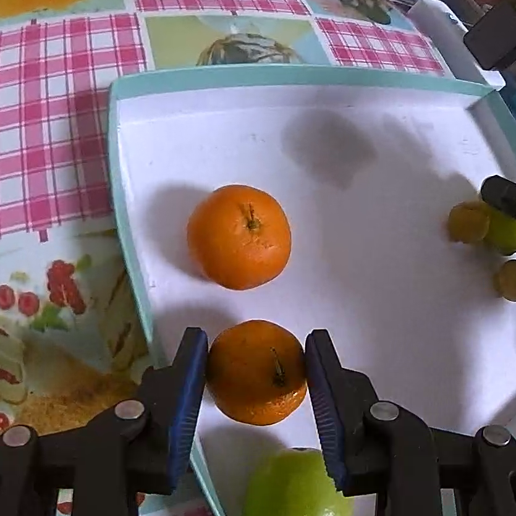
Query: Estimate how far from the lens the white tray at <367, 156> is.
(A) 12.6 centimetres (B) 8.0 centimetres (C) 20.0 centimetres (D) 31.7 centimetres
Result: (C)
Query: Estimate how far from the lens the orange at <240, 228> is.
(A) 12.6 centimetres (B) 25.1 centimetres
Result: (A)
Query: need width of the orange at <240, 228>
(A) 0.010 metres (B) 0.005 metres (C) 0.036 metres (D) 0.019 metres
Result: (C)
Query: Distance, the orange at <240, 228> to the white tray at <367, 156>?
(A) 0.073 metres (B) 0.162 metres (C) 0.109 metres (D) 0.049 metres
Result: (C)
